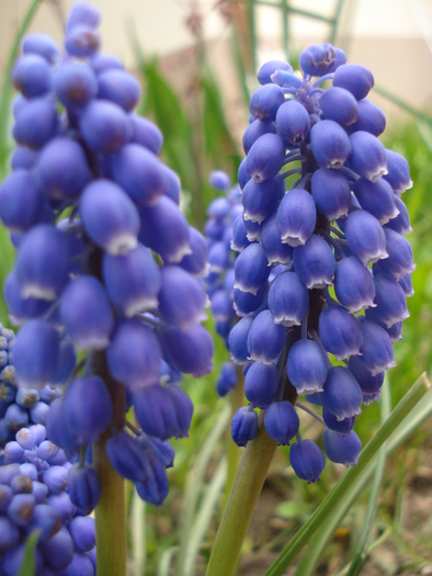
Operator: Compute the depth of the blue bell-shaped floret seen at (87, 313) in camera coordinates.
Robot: Roughly 8.7 centimeters.
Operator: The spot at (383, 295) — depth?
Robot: The camera is 10.8 centimeters from the spot at (383, 295).
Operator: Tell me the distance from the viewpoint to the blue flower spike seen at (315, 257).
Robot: 10.4 centimeters or so.
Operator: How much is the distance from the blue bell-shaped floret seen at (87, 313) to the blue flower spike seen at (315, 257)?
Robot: I'd say 2.9 centimeters.
